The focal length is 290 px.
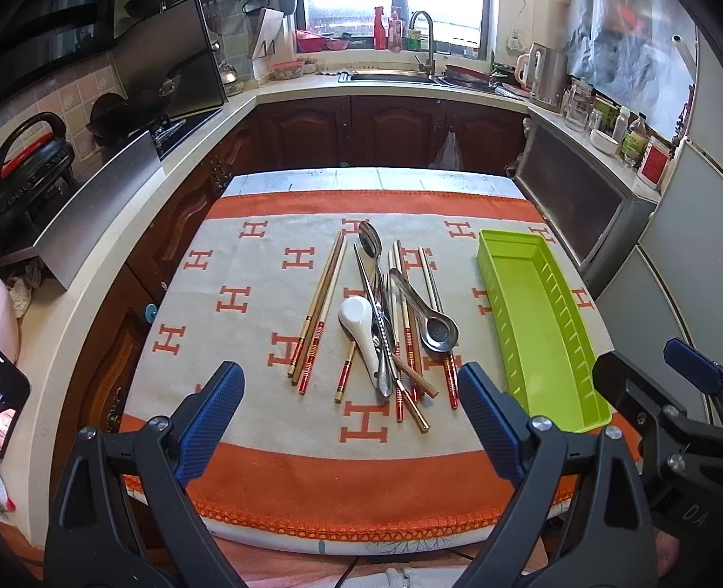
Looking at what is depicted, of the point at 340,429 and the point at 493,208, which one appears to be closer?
the point at 340,429

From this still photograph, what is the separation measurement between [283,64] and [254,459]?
1.47 metres

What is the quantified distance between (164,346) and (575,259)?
3.410 feet

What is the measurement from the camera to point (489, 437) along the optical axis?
0.08 metres

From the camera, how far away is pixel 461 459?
240 millimetres

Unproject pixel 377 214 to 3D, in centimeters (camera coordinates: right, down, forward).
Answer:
(2.8, -13.7, 47.7)

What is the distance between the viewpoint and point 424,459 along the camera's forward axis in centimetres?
24.3

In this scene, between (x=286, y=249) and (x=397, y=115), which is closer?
(x=286, y=249)

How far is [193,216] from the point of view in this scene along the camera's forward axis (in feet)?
1.86

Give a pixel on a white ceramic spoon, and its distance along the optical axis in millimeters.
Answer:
[359, 324], 321 millimeters

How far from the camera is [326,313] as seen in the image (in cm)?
34.9

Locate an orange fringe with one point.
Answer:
(358, 535)

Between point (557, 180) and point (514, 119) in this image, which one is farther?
point (514, 119)

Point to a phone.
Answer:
(3,407)

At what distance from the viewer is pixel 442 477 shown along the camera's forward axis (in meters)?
0.23

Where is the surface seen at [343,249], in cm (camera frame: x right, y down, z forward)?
(-2.7, -6.5, 41.8)

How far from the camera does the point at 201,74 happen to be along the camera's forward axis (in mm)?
623

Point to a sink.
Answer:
(391, 77)

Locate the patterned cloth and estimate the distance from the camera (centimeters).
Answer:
(247, 249), 42.4 centimeters

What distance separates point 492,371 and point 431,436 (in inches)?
4.17

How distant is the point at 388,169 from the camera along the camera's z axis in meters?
0.59

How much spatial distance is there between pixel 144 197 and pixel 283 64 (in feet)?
3.53

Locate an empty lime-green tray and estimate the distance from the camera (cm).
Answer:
(540, 324), 33.5 cm
